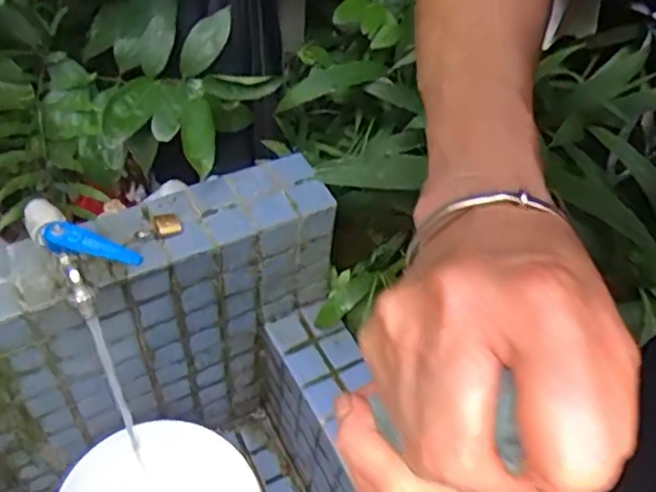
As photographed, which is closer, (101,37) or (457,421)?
(457,421)

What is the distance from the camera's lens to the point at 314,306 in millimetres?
843

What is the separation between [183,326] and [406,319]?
1.967 feet

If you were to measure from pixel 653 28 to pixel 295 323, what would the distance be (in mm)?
550

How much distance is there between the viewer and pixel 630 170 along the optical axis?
0.828 metres

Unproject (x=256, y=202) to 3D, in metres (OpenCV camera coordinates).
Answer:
(-0.081, -0.049, 0.720)

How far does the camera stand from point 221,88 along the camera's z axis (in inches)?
27.71

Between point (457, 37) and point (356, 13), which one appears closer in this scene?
point (457, 37)

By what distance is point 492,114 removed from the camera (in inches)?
10.80

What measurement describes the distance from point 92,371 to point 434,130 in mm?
578

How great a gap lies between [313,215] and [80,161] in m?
0.300

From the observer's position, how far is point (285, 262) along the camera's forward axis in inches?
29.88

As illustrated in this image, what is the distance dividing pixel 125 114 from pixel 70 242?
0.722 feet

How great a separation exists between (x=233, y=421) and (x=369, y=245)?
35.8 centimetres

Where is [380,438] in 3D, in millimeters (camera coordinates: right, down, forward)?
(21, 79, 266)

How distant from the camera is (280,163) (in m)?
0.763

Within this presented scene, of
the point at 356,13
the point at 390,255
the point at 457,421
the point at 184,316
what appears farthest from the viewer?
the point at 390,255

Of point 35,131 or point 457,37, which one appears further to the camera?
point 35,131

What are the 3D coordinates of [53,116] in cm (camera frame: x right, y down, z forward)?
(-33.6, -15.9, 77.2)

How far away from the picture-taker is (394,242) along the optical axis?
3.044ft

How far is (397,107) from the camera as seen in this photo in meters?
0.877

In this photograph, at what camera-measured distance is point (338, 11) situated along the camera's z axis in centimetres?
80.5

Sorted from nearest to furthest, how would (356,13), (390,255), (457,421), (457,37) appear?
1. (457,421)
2. (457,37)
3. (356,13)
4. (390,255)
